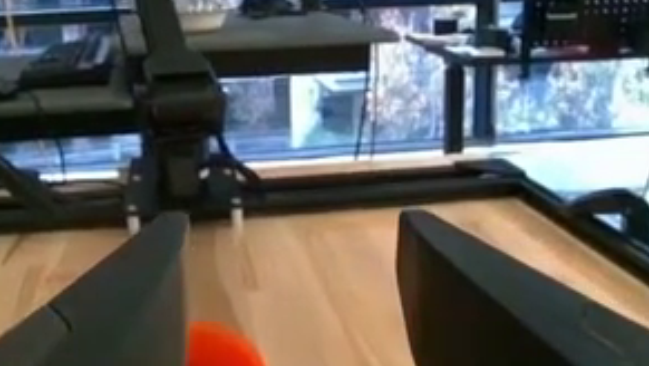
3D distance between the spot at pixel x=621, y=12 and the spot at pixel x=362, y=351	2.36 m
the spot at pixel x=485, y=90 depth estimate	3.74 m
estimated depth of the spot at pixel x=621, y=12	2.56 m
farther from viewpoint the spot at pixel x=362, y=351 vs the spot at pixel x=384, y=88	The spot at pixel x=384, y=88
lens-to-spot at pixel x=241, y=27 distance	1.31 m
measured depth of the spot at pixel x=76, y=353	0.06 m
the spot at pixel x=30, y=79 distance to camera	1.17 m
